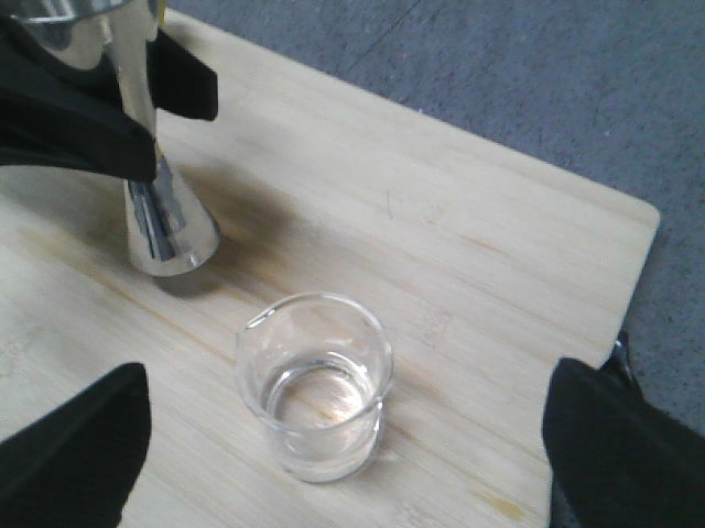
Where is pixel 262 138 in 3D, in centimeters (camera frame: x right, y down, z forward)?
(-5.5, -6.7, 31.5)

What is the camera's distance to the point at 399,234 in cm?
27.3

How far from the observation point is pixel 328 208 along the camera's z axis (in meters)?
0.284

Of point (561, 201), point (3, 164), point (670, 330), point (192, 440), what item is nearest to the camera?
point (3, 164)

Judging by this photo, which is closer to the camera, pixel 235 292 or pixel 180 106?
pixel 180 106

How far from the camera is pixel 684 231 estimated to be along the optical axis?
0.300m

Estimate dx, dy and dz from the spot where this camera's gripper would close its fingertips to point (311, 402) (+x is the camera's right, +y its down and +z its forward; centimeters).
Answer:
(-1.9, 2.9, 10.1)

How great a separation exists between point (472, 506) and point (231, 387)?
10.3 cm

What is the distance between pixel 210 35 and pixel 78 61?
23.7 cm

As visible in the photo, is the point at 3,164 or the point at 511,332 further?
the point at 511,332

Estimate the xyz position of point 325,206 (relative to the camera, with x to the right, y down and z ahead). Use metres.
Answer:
(-0.017, -0.025, 0.284)

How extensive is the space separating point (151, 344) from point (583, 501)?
185mm

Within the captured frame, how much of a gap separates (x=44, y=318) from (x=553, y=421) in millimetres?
221

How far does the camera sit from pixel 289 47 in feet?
1.306

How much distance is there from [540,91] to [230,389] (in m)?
0.287

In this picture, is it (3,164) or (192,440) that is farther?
(192,440)

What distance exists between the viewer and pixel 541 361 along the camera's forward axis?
23.2cm

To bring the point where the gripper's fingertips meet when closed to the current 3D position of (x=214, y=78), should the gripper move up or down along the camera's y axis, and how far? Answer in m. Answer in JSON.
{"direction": "up", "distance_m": 0.095}

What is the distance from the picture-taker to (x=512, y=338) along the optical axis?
238 millimetres

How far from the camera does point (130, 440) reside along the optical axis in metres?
0.106

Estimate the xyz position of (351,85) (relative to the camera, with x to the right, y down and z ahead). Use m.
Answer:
(-0.003, -0.116, 0.375)

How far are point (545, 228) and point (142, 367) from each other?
0.219 meters

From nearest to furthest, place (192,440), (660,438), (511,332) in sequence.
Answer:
(660,438)
(192,440)
(511,332)

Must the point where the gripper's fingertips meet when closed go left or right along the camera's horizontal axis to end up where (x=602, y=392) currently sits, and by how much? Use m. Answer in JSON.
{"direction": "right", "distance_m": 0.044}

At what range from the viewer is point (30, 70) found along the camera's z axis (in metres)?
0.159

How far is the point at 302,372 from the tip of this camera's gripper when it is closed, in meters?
0.113

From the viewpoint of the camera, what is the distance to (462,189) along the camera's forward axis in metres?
0.292
